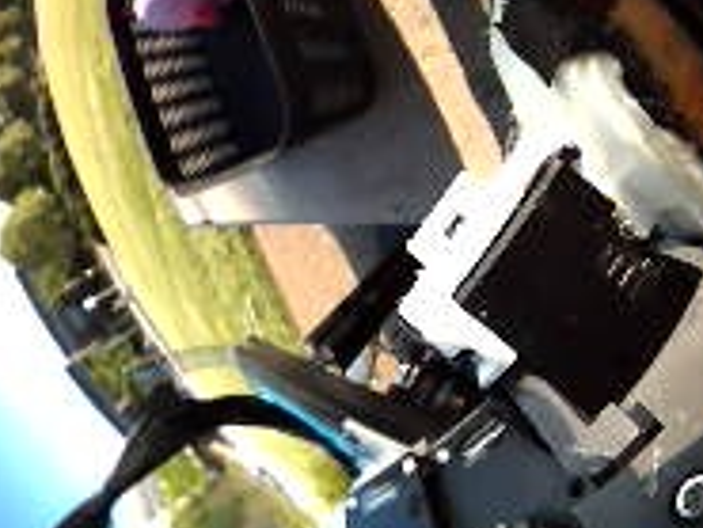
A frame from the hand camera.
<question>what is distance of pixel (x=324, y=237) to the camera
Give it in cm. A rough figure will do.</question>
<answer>About 127 centimetres.</answer>
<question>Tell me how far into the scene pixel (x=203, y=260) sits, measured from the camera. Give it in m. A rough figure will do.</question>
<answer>2.36 metres, roughly.</answer>
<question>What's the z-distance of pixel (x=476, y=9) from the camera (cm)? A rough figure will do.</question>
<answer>17 centimetres or so.</answer>
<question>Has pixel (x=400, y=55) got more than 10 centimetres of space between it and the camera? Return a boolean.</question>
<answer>true</answer>
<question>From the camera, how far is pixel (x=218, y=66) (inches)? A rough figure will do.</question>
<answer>I'd say 14 inches.</answer>
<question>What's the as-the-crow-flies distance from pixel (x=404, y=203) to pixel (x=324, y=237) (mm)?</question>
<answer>That's roughly 951 millimetres.</answer>
